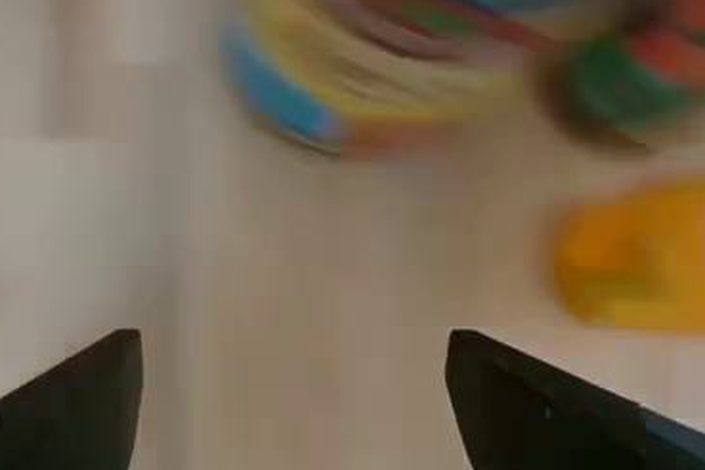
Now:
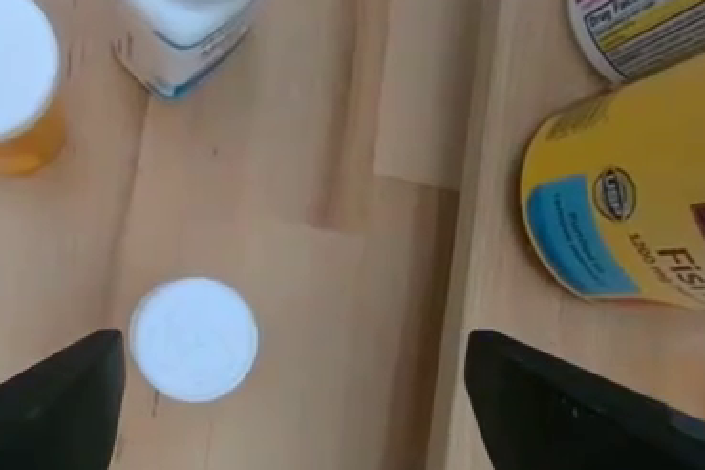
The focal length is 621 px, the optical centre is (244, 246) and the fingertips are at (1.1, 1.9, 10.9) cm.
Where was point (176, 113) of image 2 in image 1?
out of view
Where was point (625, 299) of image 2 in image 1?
[351, 133]
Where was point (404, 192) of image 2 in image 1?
[158, 80]
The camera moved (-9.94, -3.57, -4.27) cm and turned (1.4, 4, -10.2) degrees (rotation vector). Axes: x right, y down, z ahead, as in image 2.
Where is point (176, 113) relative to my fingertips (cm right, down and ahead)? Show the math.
In image 1: out of view, so can't triangulate
Depth by eye ≈ 23.9 cm
Right of the camera = (x − centre x) × depth / focal length = (176 − 244) × 23.9 / 621 = -2.6 cm
Down from the camera = (y − centre y) × depth / focal length = (113 − 246) × 23.9 / 621 = -5.1 cm
Offset = (right, down, depth) − fingertips = (-2.6, -5.1, 23.9) − (1.1, 1.9, 10.9) = (-3.7, -7.0, 13.0) cm
Between the fingers? no
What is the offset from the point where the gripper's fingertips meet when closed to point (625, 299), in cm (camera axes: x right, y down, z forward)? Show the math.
In image 1: (351, 133)
Lens distortion: small
Without the rotation = (351, 133) rotated by (-1.4, -4, 10.2) degrees = (323, 166)
Disparity in x = 323 − 625 = -302 px
Pixels from centre = 323 − 244 = 79 px
Depth = (focal length × move right − pixels from centre × move ahead) / disparity = (621 × (-9.94) − 79 × (-4.27)) / (-302) = (-6172.74 − (-337.33)) / (-302) = -5835.41 / (-302) = 19.3 cm
Right of the camera ≈ 12.0 cm
Down from the camera ≈ 1.6 cm
Offset = (right, down, depth) − fingertips = (12.0, 1.6, 19.3) − (1.1, 1.9, 10.9) = (10.9, -0.3, 8.4) cm
Between the fingers? no
